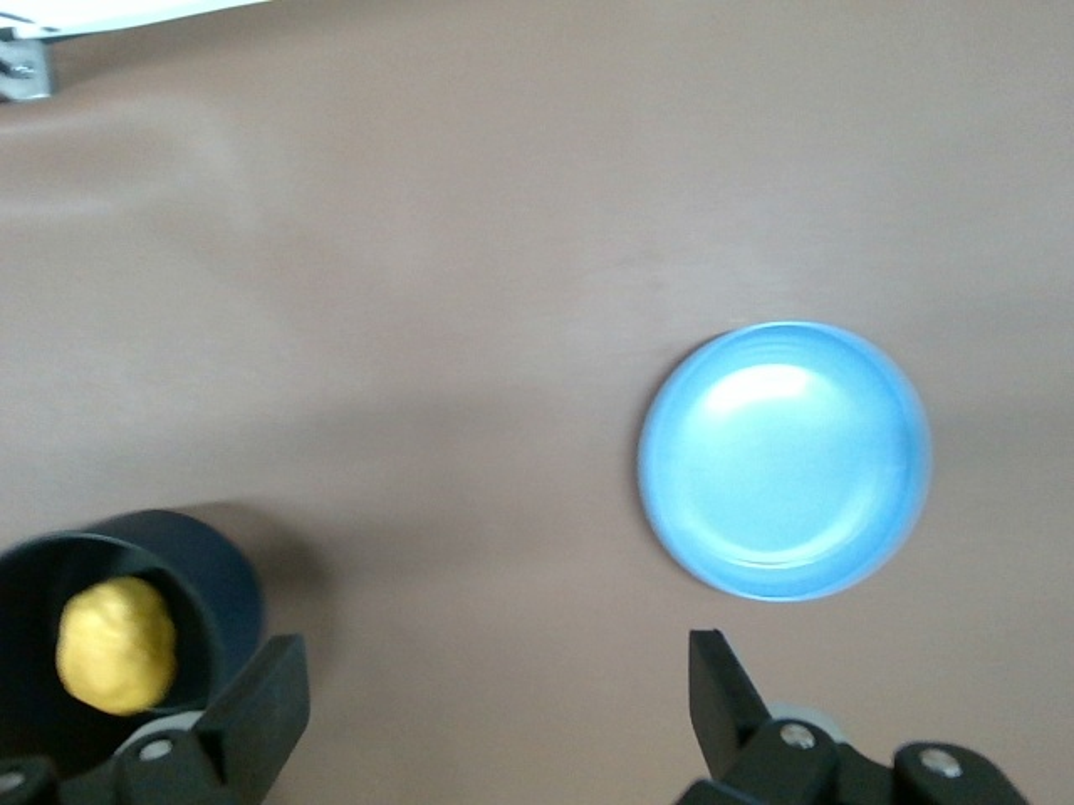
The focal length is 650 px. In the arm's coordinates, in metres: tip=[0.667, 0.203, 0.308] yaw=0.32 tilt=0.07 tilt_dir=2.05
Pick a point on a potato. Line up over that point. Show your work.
Potato: pixel (116, 644)
Going straight down, the gripper lands at: (527, 465)
Error right in the image ≈ -0.275 m
Error up in the image ≈ -0.109 m
Image right, in the arm's axes = (cos(yaw), sin(yaw)) = (cos(0.32), sin(0.32)) = (0.949, 0.315)
Image up, in the arm's axes = (-sin(yaw), cos(yaw)) = (-0.315, 0.949)
Move = error right * image right + error up * image up = -0.275 * (0.949, 0.315) + (-0.109) * (-0.315, 0.949) = (-0.227, -0.190) m
Goal = tip + move = (0.667, 0.203) + (-0.227, -0.190) = (0.440, 0.013) m
Distance to move = sqrt((-0.227)^2 + (-0.190)^2) = 0.296 m
Lined up before the move (within 0.02 m)? 0.296 >= 0.02, so no
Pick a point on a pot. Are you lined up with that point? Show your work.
Pot: pixel (202, 571)
Going straight down, the gripper lands at: (527, 465)
Error right in the image ≈ -0.211 m
Error up in the image ≈ -0.057 m
Image right, in the arm's axes = (cos(yaw), sin(yaw)) = (cos(0.32), sin(0.32)) = (0.949, 0.315)
Image up, in the arm's axes = (-sin(yaw), cos(yaw)) = (-0.315, 0.949)
Move = error right * image right + error up * image up = -0.211 * (0.949, 0.315) + (-0.057) * (-0.315, 0.949) = (-0.182, -0.121) m
Goal = tip + move = (0.667, 0.203) + (-0.182, -0.121) = (0.485, 0.082) m
Distance to move = sqrt((-0.182)^2 + (-0.121)^2) = 0.219 m
Lined up (within 0.02 m)? 0.219 >= 0.02, so no
